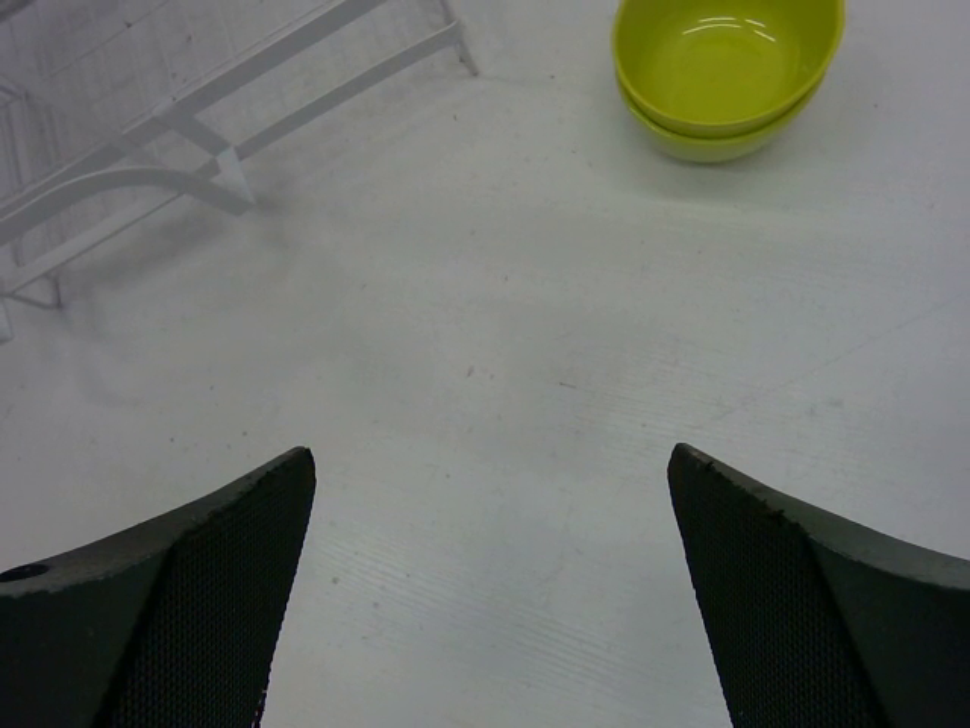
What's the fingertip-to-target distance if the target is the dish rack at pixel (126, 147) (mm)? Leave out the unit.
Answer: 345
